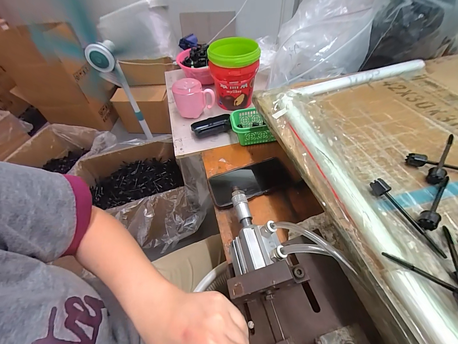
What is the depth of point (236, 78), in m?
0.512
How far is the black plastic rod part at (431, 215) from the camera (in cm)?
21.4
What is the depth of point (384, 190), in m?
0.199
